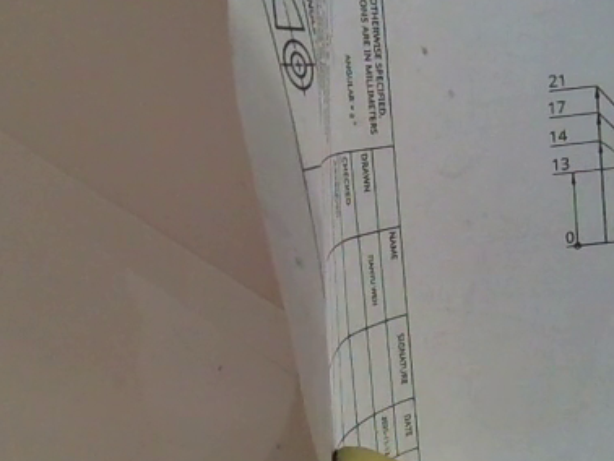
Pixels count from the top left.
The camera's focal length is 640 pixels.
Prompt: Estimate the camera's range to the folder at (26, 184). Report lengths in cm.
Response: roughly 13.3 cm

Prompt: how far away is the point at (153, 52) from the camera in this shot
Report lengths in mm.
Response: roughly 125 mm

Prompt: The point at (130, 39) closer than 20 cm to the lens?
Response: yep

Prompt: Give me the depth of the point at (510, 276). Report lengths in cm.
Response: roughly 11.5 cm

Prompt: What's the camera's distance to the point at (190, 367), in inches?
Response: roughly 5.1 in

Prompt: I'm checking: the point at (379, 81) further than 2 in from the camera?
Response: yep

